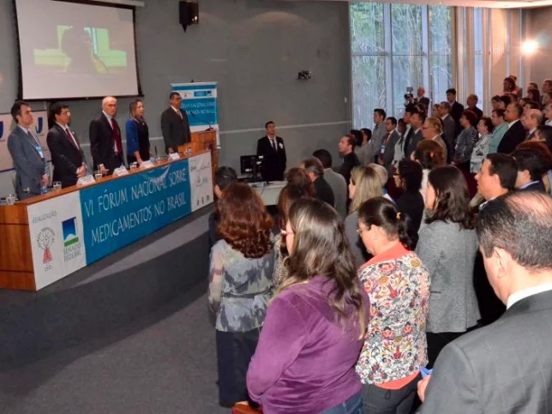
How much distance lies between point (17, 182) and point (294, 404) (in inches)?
189

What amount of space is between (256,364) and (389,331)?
695 millimetres

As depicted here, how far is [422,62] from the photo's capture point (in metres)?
15.6

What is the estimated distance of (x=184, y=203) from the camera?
24.4 feet

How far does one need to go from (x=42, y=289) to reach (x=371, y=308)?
3.21 meters

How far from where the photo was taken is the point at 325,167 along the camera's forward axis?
6.17 meters

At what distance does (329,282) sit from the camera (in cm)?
212

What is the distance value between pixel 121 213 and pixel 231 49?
266 inches

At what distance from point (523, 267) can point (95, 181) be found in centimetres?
474

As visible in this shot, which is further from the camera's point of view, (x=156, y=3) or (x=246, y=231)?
(x=156, y=3)

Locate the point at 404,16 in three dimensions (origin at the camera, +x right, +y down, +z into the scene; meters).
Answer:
(2.99, -4.44, 15.08)

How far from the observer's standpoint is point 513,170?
12.1 feet

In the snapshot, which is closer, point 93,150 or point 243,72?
point 93,150

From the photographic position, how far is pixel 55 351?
487 centimetres

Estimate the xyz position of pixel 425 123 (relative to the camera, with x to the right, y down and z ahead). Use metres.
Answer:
(1.79, -1.00, 7.75)

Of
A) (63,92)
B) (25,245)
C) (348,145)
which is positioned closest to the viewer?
(25,245)

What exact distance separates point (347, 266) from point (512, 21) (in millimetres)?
16575

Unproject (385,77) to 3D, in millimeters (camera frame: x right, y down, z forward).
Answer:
(2525, -2990, 14936)

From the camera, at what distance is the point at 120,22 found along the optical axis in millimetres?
9791

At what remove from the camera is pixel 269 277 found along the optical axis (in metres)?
3.33

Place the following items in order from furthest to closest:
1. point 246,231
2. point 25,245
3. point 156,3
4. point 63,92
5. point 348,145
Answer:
1. point 156,3
2. point 63,92
3. point 348,145
4. point 25,245
5. point 246,231

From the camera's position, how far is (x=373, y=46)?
14.6 m

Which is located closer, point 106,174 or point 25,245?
point 25,245
